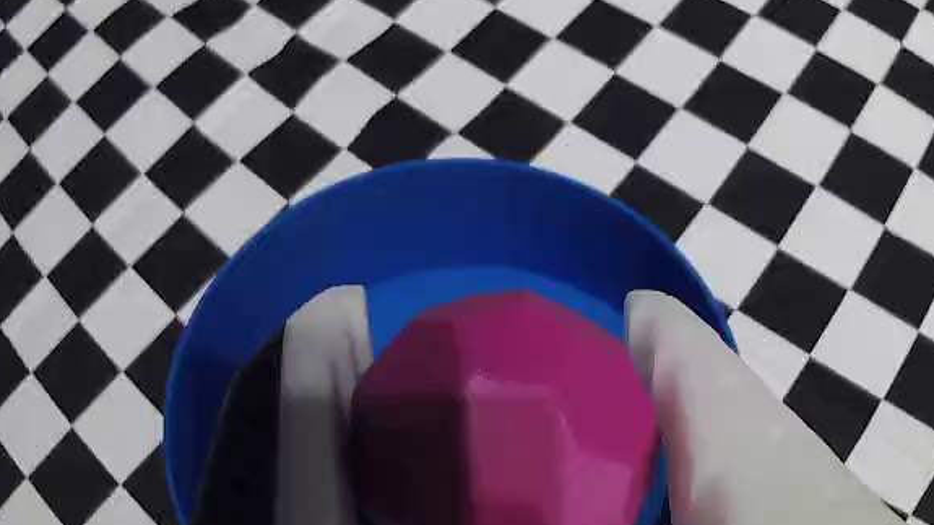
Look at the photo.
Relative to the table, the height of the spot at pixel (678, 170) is 0 millimeters.
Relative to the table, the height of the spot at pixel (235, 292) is 34 millimeters.
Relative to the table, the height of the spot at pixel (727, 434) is 96 millimeters.
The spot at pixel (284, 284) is 23 millimeters above the table.
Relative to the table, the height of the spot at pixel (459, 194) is 32 millimeters.
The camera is 180 millimeters above the table.
